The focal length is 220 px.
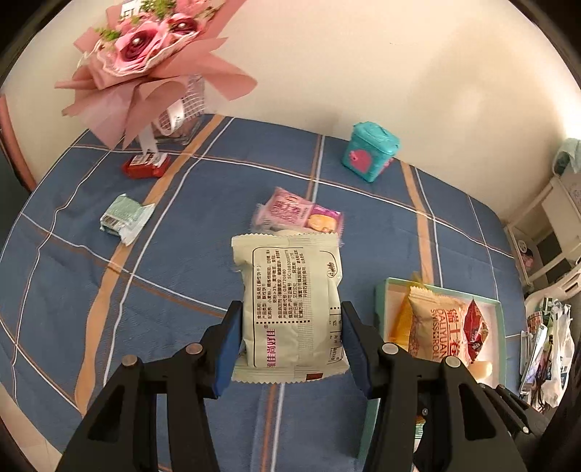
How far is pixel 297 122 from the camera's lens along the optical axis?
1.376 ft

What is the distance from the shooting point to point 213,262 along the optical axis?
0.831 ft

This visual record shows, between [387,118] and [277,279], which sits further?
[387,118]

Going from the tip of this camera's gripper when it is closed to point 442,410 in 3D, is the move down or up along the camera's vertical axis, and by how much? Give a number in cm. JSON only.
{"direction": "down", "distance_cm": 1.7}

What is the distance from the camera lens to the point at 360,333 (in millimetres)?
87

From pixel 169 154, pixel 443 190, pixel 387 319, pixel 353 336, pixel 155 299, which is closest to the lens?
pixel 353 336

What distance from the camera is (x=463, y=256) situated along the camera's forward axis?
1.114 ft

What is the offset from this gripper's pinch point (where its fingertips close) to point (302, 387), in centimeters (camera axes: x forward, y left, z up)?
(7.1, -1.4, -10.8)

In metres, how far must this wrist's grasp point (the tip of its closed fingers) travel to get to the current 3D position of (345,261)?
0.17

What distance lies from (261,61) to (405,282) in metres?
0.45

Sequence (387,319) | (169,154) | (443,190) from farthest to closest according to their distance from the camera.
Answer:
(443,190) > (169,154) > (387,319)

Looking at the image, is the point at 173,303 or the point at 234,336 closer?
the point at 234,336

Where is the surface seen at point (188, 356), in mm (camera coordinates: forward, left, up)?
(70, 37, -40)

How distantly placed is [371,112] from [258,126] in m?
0.24

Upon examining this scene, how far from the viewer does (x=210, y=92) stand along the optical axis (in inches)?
14.36

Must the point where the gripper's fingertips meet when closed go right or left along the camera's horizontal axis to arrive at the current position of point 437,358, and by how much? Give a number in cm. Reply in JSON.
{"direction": "right", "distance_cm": 9.4}

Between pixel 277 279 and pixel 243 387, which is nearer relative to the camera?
pixel 277 279

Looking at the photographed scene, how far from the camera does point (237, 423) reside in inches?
6.69

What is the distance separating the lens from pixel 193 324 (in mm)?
214

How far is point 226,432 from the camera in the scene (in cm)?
16.2

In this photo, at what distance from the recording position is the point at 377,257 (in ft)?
0.98

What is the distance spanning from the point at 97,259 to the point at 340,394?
0.34m

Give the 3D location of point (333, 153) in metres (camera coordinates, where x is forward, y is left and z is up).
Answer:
(0.401, -0.085, 0.188)

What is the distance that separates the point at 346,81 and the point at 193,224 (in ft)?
1.23

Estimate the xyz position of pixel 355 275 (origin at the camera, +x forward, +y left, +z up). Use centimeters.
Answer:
(27.7, -8.4, -3.2)

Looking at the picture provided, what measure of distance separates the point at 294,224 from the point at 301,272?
0.501 feet

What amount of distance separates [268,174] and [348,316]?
28.7 cm
